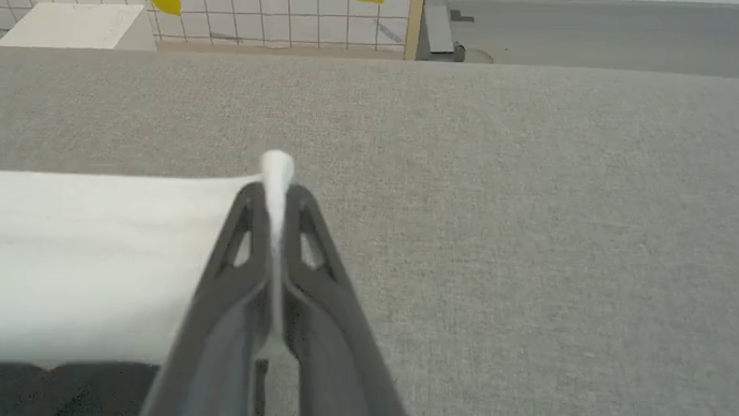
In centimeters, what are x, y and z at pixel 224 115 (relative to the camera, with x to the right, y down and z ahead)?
(-8.9, -5.7, 31.4)

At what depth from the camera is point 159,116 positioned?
310mm

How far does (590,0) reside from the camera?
100.6cm

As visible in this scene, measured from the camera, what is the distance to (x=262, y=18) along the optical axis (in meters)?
0.852

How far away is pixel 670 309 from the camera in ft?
0.823

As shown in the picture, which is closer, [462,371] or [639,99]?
[462,371]

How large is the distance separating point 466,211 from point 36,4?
94.3 cm

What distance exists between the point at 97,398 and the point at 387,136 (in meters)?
0.203

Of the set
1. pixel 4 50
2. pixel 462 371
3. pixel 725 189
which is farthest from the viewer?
pixel 4 50

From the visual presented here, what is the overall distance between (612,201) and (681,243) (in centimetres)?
3.4

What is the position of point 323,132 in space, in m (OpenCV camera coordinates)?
(-0.026, -0.045, 0.311)

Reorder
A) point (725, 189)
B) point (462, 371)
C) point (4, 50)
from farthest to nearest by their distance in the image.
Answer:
point (4, 50) → point (725, 189) → point (462, 371)

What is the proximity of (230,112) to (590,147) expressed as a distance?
208 millimetres

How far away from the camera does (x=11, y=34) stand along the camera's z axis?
30.02 inches

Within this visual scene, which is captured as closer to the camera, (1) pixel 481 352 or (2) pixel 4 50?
(1) pixel 481 352

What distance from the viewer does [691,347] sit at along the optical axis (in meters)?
0.239

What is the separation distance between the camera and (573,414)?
0.215m

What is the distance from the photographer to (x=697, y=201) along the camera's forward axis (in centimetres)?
29.8

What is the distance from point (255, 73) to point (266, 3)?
1.802 ft

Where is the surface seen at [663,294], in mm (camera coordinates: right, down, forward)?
(122, 35, 256)

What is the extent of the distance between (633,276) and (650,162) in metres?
0.085

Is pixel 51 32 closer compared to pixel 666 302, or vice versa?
pixel 666 302

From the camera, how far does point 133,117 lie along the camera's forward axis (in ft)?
1.008
